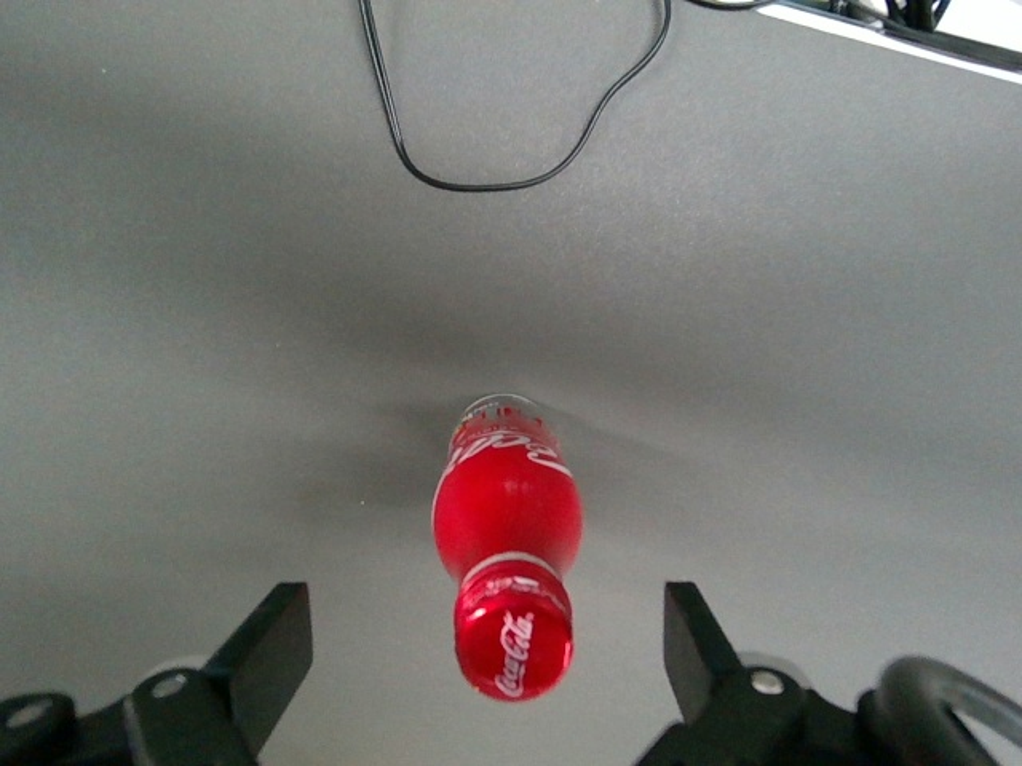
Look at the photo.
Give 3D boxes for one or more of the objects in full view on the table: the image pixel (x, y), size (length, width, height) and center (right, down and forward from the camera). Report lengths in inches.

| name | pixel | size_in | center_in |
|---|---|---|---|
| red coca-cola bottle | [508, 513] | [1.8, 1.4, 7.2] | [-0.1, 1.5, 8.7] |

